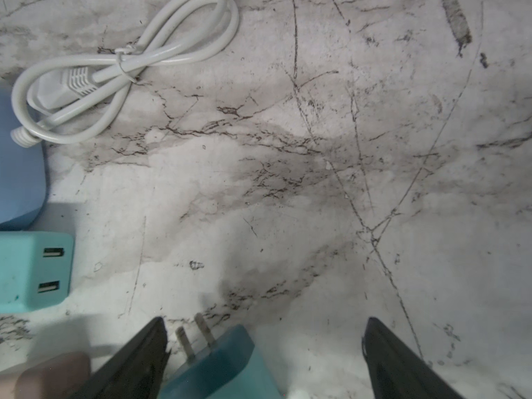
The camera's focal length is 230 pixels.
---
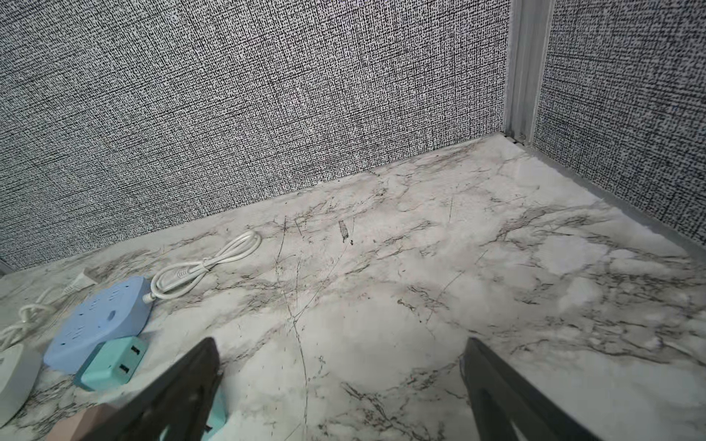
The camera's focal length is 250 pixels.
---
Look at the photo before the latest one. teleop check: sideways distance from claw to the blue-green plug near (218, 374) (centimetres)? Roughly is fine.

left: 2 centimetres

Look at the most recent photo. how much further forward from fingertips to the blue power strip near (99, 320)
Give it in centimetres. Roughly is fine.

approximately 15 centimetres

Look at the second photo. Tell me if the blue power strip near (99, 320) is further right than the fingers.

no

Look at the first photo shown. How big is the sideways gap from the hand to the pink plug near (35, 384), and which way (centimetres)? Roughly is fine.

left: 11 centimetres

